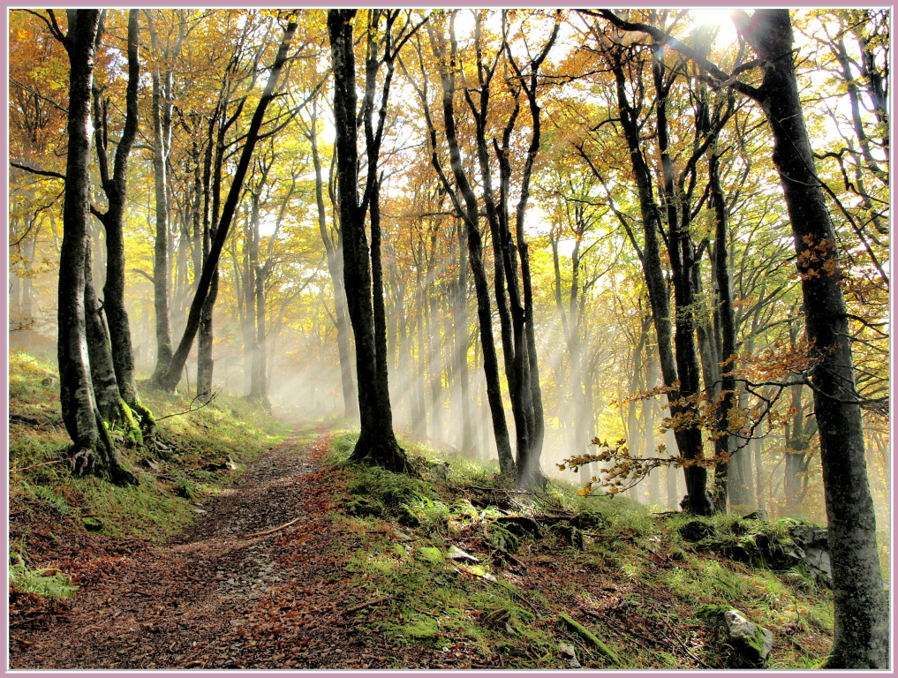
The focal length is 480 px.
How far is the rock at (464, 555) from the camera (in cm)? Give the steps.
Opposite edges: (449, 547), (479, 563)
True size: about 39.3 cm
Size in the image = sqrt((479 - 449)^2 + (563 - 547)^2) = 34 px
Depth = focal length * true size / size in the image = 480 * 39.3 / 34 = 554.8 cm
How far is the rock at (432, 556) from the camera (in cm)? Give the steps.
Opposite edges: (416, 555), (444, 555)
True size: about 29.2 cm
Size in the image = 444 - 416 = 28 px
Depth = focal length * true size / size in the image = 480 * 29.2 / 28 = 500.6 cm
